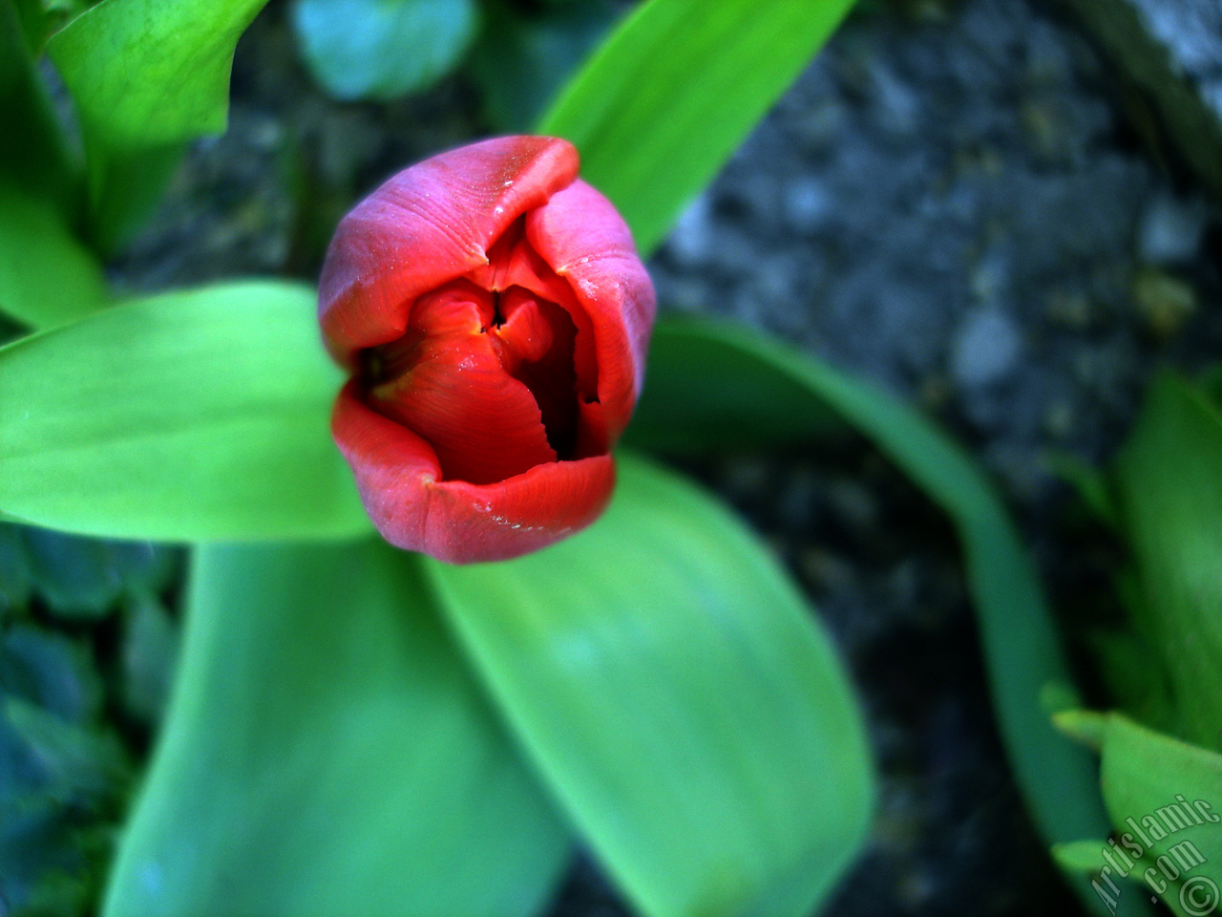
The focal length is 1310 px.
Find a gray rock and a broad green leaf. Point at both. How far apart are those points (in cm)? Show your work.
Gray rock: pixel (985, 349), depth ~ 25.8 cm
Broad green leaf: pixel (965, 506), depth ~ 21.5 cm
Gap in the image plane ~ 3.3 cm
Depth gap = 25.8 - 21.5 = 4.3 cm
Distance = sqrt(gap in the image plane**2 + depth gap**2) = sqrt(3.3**2 + 4.3**2) = 5.4 cm
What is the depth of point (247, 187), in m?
0.243
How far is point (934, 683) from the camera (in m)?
0.262
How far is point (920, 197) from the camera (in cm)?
26.0
